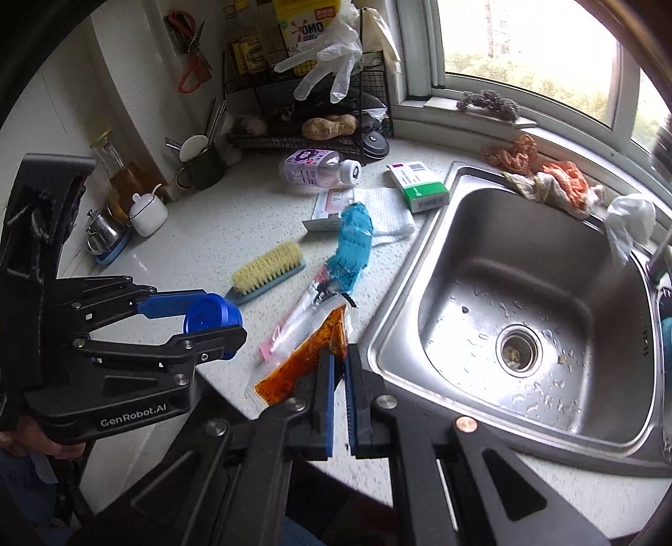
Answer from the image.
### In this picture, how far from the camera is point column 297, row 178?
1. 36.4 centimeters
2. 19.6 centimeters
1

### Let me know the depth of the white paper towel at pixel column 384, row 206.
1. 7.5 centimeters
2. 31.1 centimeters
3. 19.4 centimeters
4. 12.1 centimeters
2

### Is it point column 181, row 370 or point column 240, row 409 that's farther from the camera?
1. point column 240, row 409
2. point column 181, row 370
1

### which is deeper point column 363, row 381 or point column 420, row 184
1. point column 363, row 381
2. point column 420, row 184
2

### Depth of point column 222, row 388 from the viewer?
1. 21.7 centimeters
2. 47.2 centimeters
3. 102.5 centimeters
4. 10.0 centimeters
1

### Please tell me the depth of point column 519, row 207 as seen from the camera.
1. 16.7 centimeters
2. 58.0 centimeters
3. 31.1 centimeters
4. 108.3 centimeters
3

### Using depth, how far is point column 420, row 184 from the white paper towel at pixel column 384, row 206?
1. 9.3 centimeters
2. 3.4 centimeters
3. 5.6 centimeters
3

